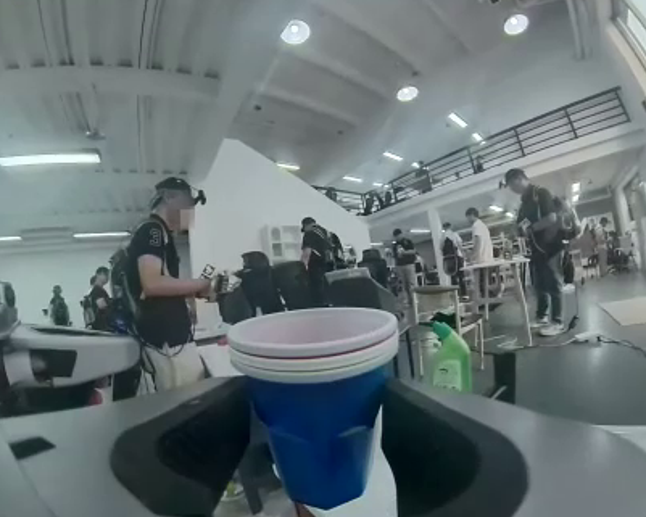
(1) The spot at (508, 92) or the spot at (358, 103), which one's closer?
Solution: Looks like the spot at (508, 92).
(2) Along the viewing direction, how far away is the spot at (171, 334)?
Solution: 1.0 m, roughly.
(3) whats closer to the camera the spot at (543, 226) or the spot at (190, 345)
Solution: The spot at (190, 345) is the nearer one.
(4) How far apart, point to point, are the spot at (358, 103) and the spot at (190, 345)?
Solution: They're about 7.7 m apart.
